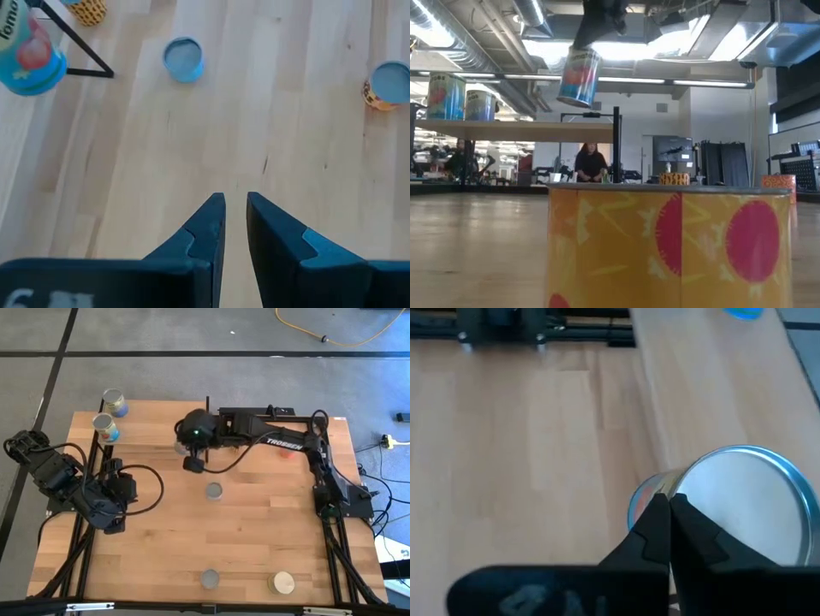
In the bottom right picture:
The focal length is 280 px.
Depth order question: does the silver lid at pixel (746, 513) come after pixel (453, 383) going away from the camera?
no
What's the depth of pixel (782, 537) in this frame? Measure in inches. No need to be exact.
Looks like 5 in.
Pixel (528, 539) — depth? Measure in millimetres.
It's roughly 350 mm from the lens.
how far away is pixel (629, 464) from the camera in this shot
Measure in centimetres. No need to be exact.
Somewhere near 40 cm.
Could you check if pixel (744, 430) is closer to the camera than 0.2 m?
no
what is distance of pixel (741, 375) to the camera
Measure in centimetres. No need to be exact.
It's roughly 30 cm from the lens.
